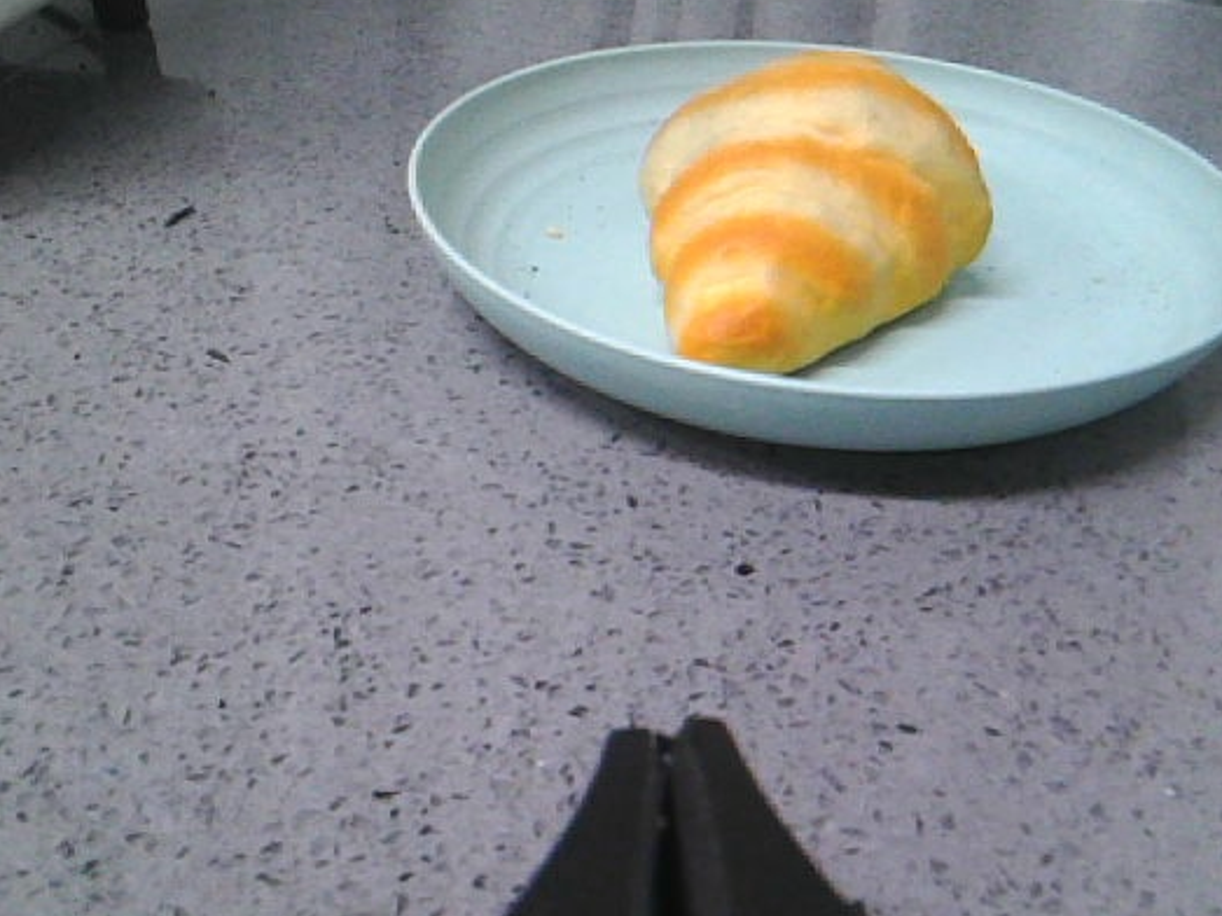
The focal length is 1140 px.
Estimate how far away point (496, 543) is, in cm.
20.8
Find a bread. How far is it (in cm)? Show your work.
Position in the image: (814, 190)
Edges: (659, 277), (958, 127)
Size in the image = √((958 - 659)² + (277 - 127)²) = 335 px
True size ≈ 7.6 cm
Distance = focal length · true size / size in the image = 1140 · 7.6 / 335 = 25.9 cm
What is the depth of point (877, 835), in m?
0.163
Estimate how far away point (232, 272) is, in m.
0.284
